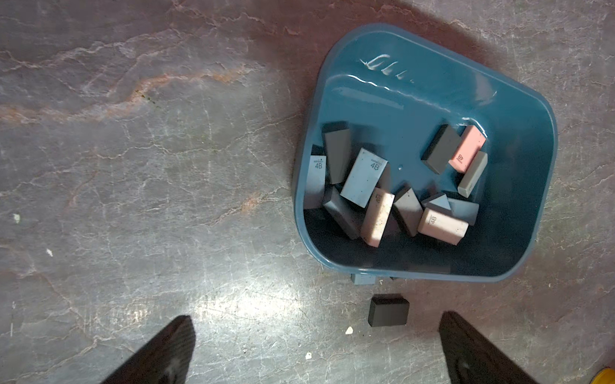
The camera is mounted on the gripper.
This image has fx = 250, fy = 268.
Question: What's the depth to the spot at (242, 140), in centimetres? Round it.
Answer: 21 centimetres.

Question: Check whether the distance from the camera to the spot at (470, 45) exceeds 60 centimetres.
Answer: No.

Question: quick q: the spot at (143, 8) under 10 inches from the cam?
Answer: Yes.

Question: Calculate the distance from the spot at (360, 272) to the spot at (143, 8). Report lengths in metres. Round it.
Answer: 0.24 metres.

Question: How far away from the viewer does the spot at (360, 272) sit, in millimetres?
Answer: 186 millimetres.

